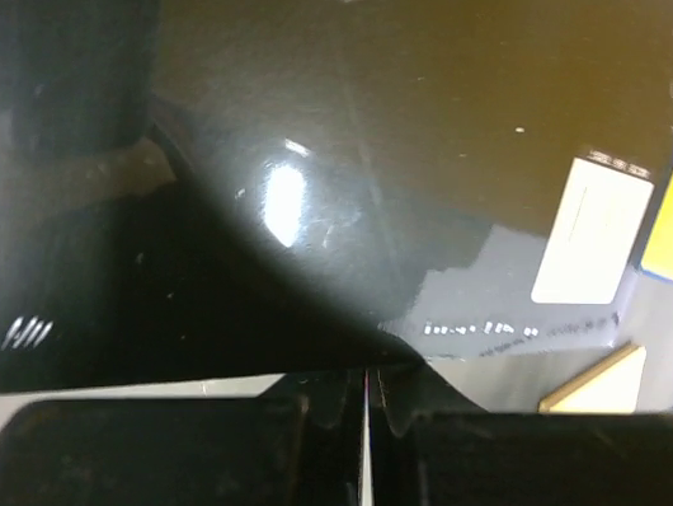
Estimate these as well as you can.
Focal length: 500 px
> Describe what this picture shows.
A close-up view of a shiny dark object with a bright light reflection and a white rectangle on its right side, above a pair of dark gripper fingers.
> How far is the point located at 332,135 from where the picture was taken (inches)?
Approximately 3.0 inches.
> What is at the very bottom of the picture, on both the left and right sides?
They are the dark fingers of a gripper.
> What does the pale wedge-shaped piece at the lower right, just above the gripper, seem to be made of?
Possibly wood
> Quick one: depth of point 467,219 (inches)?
It's 3.6 inches away.
